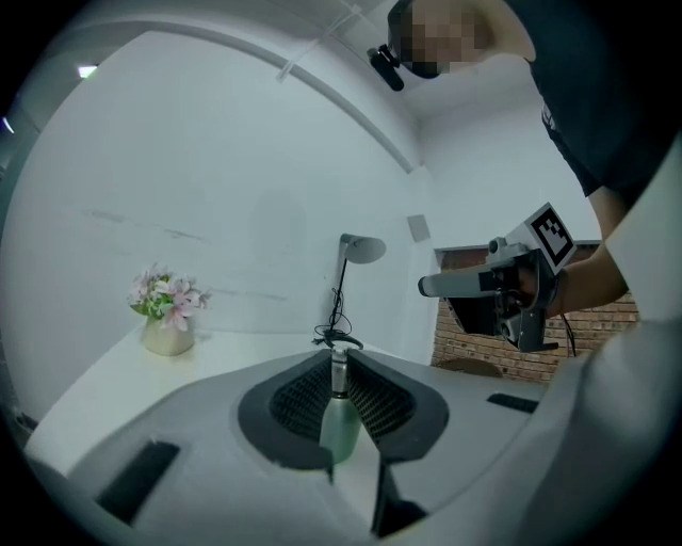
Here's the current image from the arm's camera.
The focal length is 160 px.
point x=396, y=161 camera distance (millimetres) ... 1086
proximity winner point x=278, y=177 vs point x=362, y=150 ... point x=278, y=177
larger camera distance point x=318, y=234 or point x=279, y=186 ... point x=318, y=234
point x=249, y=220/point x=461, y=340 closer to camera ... point x=249, y=220
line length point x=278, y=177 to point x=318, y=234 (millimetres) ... 282
